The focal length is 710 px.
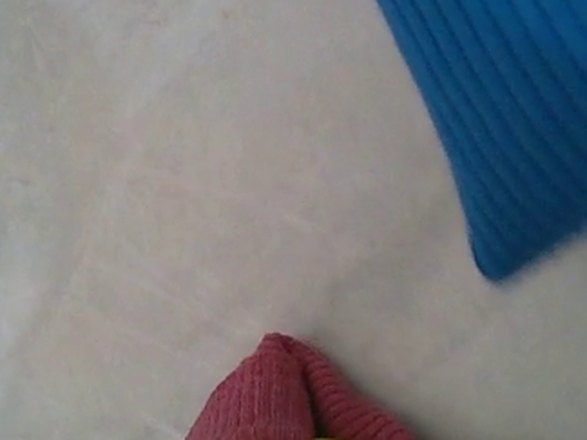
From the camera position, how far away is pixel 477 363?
0.091 meters

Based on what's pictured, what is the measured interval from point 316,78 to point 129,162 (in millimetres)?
52

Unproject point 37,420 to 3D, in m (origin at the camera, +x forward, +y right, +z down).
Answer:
(0.163, -0.059, 0.046)

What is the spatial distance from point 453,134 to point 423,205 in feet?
0.044

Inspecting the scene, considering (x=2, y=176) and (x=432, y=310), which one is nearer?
(x=432, y=310)

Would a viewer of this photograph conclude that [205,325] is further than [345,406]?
Yes

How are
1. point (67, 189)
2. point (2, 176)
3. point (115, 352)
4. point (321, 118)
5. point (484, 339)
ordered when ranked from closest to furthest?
1. point (484, 339)
2. point (321, 118)
3. point (115, 352)
4. point (67, 189)
5. point (2, 176)

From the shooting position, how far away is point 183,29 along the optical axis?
0.142 metres

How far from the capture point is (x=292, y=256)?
0.376ft

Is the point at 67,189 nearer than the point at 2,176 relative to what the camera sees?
Yes

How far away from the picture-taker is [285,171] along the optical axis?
0.387 feet

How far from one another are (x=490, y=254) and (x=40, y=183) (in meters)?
0.122

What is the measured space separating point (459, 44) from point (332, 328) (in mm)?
46

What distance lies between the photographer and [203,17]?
138mm

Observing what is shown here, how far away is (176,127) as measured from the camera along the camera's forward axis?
14.0cm

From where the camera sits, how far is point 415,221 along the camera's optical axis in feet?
0.326

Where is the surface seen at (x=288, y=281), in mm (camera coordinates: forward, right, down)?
(115, -1, 10)

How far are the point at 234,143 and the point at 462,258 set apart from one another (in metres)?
0.051

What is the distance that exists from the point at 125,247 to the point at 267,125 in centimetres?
4.5

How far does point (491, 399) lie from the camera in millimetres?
89

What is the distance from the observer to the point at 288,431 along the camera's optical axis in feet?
0.284

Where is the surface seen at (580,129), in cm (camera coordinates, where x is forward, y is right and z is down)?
(7.5, 3.0, -1.0)

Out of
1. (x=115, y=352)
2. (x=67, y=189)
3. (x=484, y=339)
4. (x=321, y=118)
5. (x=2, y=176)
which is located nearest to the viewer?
(x=484, y=339)
